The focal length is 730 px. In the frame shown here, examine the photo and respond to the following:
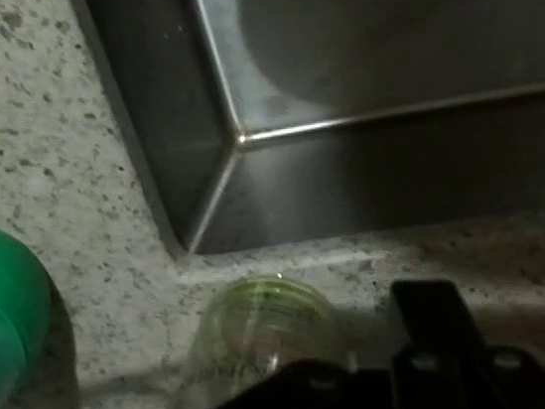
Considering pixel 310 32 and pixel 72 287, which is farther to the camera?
pixel 310 32

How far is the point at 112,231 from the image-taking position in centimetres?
35.5

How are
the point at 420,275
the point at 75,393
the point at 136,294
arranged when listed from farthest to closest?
the point at 75,393 > the point at 136,294 > the point at 420,275

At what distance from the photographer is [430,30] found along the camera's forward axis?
44.2 centimetres

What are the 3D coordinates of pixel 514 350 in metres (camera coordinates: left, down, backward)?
(-0.043, 0.026, -0.128)

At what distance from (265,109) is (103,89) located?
173mm

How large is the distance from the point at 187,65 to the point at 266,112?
7.2cm

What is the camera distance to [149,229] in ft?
1.15

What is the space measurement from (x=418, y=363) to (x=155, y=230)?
9.52 inches

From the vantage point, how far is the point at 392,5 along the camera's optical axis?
43.9cm

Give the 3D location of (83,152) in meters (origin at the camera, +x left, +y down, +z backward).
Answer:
(0.086, -0.023, -0.336)

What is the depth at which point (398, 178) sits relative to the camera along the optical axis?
16.02 inches

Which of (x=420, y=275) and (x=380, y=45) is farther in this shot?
(x=380, y=45)

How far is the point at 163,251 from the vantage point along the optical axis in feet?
1.17

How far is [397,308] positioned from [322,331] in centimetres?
19.0

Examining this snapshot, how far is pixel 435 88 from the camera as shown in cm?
45.7

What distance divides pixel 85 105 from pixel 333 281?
13.9cm

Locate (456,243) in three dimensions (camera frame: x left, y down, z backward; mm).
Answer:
(-84, 18, -331)

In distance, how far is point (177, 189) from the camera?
15.21 inches

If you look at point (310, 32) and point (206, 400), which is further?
point (310, 32)

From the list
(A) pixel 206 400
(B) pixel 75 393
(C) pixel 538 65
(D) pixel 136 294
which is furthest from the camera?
(C) pixel 538 65

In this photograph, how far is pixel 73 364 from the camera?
0.40m

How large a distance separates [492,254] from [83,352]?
0.729ft
